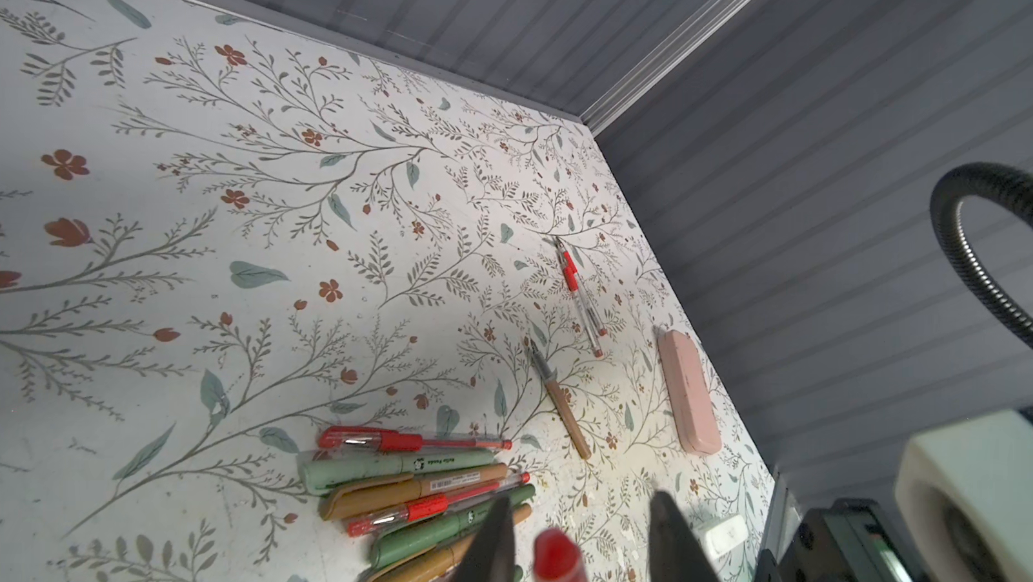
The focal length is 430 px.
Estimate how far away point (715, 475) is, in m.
0.616
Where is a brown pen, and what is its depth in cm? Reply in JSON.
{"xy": [366, 496], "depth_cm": 25.9}
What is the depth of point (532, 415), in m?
0.405
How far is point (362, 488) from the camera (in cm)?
26.0
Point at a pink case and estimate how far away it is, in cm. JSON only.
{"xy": [676, 347], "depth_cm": 64.1}
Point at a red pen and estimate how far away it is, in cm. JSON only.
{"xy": [353, 436], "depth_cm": 27.3}
